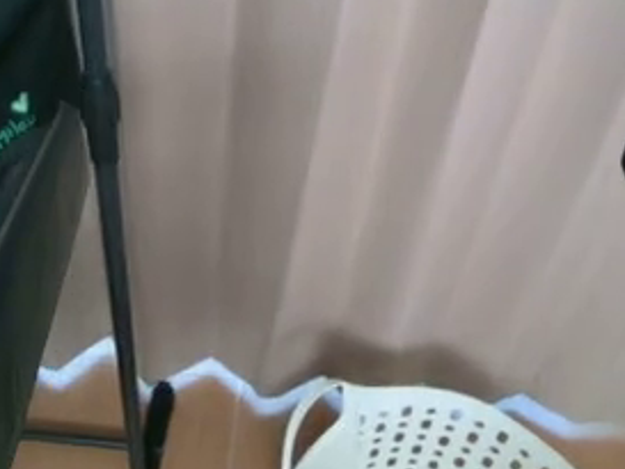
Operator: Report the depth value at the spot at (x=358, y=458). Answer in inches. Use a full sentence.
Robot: The spot at (x=358, y=458) has a depth from the camera of 47.7 inches.
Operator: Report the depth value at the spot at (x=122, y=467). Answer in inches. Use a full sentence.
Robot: The spot at (x=122, y=467) has a depth from the camera of 48.7 inches.
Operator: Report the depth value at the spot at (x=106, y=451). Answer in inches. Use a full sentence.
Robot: The spot at (x=106, y=451) has a depth from the camera of 49.3 inches.
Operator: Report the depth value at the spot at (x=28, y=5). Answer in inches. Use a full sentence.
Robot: The spot at (x=28, y=5) has a depth from the camera of 30.1 inches.
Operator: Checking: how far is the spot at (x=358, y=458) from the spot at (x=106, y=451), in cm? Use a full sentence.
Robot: The vector from the spot at (x=358, y=458) to the spot at (x=106, y=451) has a length of 41.6 centimeters.
